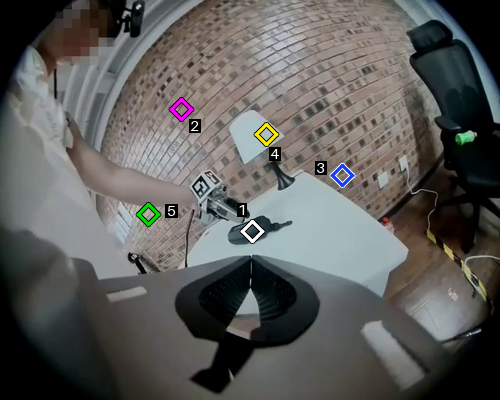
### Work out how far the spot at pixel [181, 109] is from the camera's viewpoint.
Roughly 58.0 centimeters from the viewpoint.

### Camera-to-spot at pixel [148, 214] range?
The spot at pixel [148, 214] sits about 97.7 centimeters away.

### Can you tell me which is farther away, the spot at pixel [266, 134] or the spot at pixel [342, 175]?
the spot at pixel [342, 175]

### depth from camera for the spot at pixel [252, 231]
Estimated at 31.3 centimeters.

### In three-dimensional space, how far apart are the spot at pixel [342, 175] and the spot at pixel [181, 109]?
I'd say 108.3 centimeters.

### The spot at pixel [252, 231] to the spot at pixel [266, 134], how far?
Close to 35.2 centimeters.

